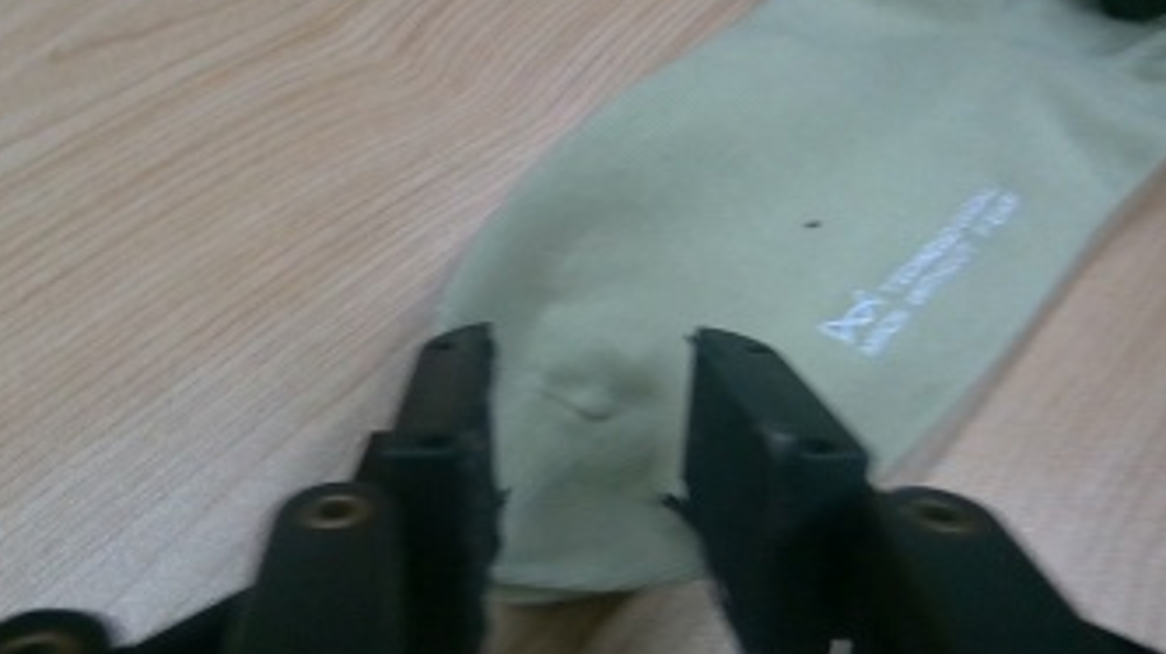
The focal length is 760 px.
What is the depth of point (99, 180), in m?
0.144
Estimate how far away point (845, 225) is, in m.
0.138
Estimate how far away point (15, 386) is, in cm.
12.6
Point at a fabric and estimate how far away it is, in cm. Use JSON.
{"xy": [845, 190], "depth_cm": 14.1}
